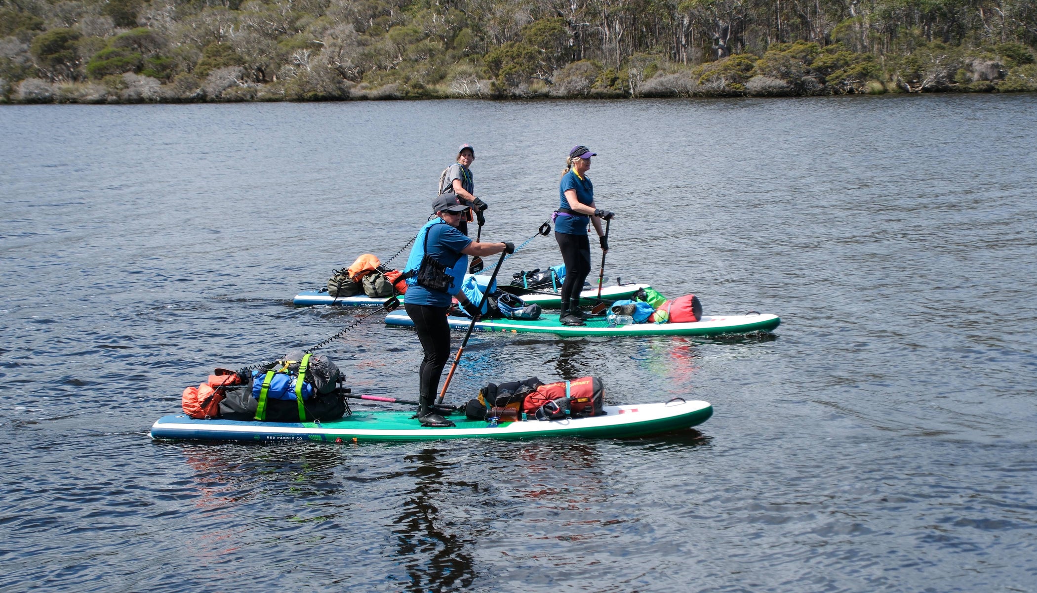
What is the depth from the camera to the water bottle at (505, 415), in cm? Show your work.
Edges: (487, 414), (519, 414)
Physical size across the line of sight ≈ 37.4 cm
Apparent size = 519 - 487 = 32 px
Focal length ≈ 850 px
Distance = focal length * physical size / apparent size = 850 * 37.4 / 32 = 993.4 cm
